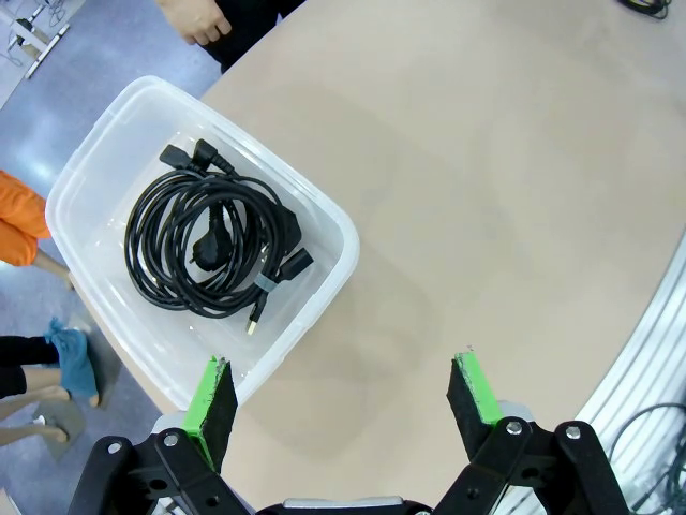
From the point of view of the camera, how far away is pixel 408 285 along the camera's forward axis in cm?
38.8

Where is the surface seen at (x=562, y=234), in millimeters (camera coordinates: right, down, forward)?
(235, -32, 369)

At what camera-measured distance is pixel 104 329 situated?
0.434 metres

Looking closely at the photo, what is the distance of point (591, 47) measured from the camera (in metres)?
0.397

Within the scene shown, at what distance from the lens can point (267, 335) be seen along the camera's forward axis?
1.310ft

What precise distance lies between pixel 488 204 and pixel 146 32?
7.280ft

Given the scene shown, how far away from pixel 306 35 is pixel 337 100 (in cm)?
12.5

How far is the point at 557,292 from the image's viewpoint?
361 millimetres

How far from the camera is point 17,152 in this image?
1796 millimetres

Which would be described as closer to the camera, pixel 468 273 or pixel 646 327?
pixel 468 273

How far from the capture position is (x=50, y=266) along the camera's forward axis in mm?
1298

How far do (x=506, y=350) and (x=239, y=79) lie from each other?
0.463m

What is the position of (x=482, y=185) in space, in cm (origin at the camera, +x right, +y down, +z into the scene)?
(15.1, -8.5, 39.3)

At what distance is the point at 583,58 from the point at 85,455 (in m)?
2.151

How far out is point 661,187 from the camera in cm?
35.4

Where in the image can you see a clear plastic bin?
(322, 215)

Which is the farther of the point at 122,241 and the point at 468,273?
the point at 122,241
